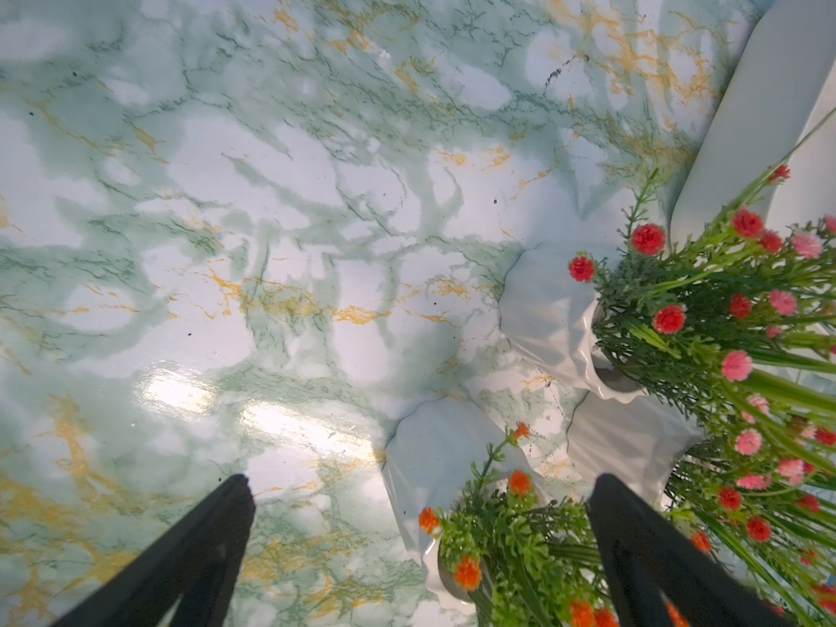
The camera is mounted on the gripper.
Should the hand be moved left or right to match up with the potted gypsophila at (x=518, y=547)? I'd say right.
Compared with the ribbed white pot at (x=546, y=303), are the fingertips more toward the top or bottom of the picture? The fingertips are nearer the bottom of the picture than the ribbed white pot at (x=546, y=303).
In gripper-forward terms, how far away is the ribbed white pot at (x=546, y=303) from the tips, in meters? Looks like 0.129 m.
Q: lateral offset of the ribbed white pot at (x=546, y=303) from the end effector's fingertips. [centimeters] Just about 8.2 cm to the right.
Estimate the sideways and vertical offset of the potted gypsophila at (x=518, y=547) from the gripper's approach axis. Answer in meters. Shift 0.040 m to the right and 0.054 m down.
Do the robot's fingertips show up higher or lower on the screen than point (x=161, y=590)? In the shot, the robot's fingertips appear higher than point (x=161, y=590).
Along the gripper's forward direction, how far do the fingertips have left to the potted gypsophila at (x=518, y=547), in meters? The potted gypsophila at (x=518, y=547) is 0.017 m ahead.
